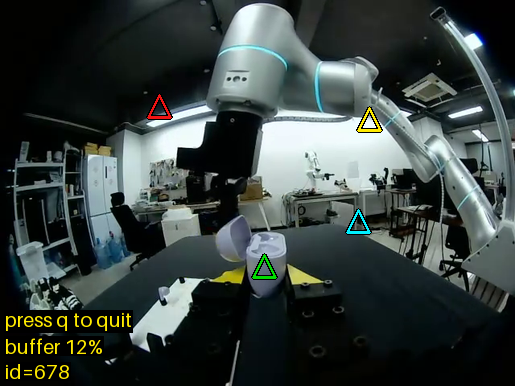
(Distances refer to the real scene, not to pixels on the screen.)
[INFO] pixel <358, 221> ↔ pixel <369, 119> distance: 2.3 m.
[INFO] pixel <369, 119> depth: 3.0 m.
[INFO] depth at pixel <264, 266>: 0.1 m.
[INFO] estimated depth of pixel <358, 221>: 3.0 m.
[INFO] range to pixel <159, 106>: 2.5 m.
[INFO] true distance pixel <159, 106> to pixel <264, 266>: 3.9 m.
